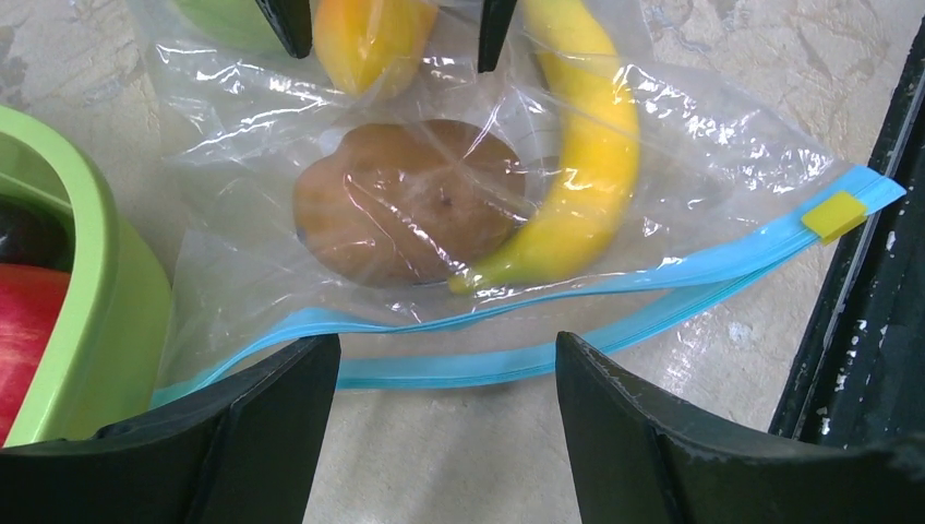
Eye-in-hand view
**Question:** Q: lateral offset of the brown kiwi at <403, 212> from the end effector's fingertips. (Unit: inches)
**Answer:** left by 0.7 inches

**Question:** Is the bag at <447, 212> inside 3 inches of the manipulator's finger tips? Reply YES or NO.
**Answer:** YES

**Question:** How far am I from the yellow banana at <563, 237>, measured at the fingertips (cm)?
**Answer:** around 7.2 centimeters

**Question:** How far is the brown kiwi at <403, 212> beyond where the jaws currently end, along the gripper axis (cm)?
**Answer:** around 5.0 centimeters

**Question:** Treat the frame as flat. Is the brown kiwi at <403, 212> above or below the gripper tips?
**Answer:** above

